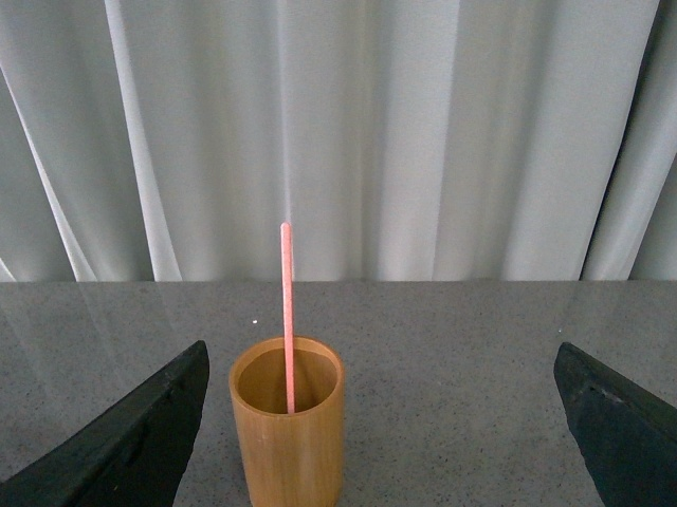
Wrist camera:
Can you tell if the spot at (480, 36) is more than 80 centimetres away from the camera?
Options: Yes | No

No

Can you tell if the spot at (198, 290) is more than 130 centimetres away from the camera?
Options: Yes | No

No

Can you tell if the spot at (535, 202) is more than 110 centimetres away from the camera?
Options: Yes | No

No

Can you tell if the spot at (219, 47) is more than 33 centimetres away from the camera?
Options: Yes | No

Yes

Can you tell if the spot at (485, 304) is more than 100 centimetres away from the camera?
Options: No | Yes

No

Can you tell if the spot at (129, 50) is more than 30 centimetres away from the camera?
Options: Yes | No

Yes

